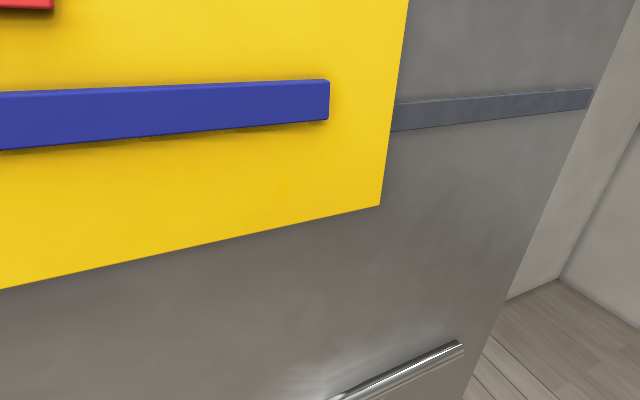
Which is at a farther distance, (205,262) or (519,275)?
(519,275)

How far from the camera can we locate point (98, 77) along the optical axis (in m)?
0.191

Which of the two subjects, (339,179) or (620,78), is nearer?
(339,179)

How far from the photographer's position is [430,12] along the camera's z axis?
296mm

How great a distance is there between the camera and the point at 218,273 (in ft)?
1.082

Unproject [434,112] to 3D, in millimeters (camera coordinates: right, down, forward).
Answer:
(123, -94, 345)

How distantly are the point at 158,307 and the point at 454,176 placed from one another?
1.226ft

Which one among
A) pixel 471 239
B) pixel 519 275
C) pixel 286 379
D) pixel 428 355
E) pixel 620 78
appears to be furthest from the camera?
pixel 519 275

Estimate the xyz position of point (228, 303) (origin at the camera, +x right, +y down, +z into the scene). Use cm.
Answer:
(-10.0, 11.4, 35.4)

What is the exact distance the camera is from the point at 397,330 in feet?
1.766

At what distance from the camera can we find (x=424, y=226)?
43.9 cm

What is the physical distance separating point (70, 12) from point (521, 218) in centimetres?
61.4

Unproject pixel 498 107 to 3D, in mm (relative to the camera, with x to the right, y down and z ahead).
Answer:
(213, -110, 384)

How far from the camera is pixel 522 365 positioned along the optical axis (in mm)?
1660

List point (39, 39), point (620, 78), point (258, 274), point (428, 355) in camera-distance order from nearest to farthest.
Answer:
point (39, 39)
point (258, 274)
point (428, 355)
point (620, 78)

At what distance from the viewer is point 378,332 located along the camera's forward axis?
1.692ft

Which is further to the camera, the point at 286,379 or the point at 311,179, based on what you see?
the point at 286,379

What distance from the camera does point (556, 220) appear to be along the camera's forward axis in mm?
1834

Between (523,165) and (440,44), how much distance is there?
259mm

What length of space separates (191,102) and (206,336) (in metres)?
0.269

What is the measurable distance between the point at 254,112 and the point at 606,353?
2367 millimetres

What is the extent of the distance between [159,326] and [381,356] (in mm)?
380

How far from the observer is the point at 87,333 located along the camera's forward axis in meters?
0.298
